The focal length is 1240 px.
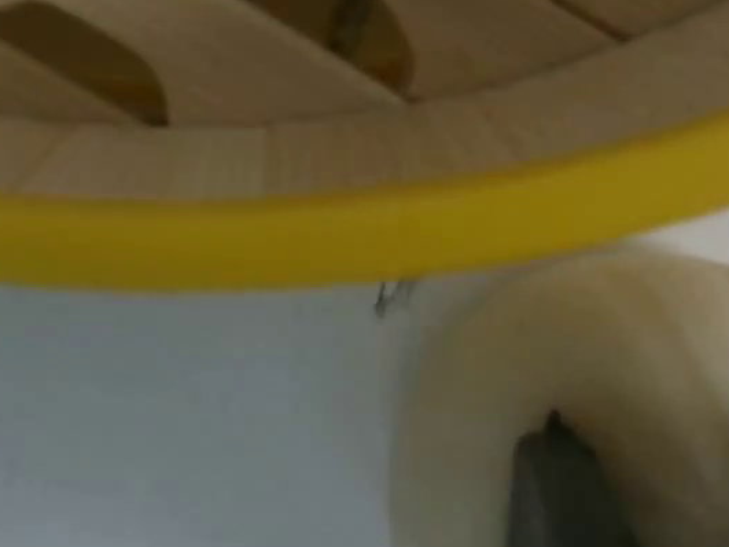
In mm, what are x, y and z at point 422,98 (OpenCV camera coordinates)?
(5, -16, 114)

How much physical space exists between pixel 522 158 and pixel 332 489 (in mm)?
79

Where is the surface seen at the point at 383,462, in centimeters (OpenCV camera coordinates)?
(0.2, 2.3, 15.2)

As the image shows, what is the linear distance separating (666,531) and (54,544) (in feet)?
0.247

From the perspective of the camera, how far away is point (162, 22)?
0.370ft

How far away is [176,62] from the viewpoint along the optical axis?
0.114 m

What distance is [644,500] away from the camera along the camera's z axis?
121mm

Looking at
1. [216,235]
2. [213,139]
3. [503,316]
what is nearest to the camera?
[216,235]

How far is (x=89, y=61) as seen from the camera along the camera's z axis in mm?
114

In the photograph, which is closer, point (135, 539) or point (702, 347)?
point (702, 347)

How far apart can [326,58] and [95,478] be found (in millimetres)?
66

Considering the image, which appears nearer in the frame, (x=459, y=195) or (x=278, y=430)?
(x=459, y=195)

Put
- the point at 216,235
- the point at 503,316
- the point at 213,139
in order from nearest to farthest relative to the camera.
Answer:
1. the point at 216,235
2. the point at 213,139
3. the point at 503,316

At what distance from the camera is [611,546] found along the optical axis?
9.7cm

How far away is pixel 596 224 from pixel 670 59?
24 millimetres

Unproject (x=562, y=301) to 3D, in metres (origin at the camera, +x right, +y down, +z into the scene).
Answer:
(0.020, 0.003, 0.134)

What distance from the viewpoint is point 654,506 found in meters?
0.121

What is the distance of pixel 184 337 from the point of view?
0.147 meters

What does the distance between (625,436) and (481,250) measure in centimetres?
4.9

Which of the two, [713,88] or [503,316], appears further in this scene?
[503,316]

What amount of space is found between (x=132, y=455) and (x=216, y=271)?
0.251ft

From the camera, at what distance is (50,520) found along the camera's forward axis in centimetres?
15.3

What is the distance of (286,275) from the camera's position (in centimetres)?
8.1
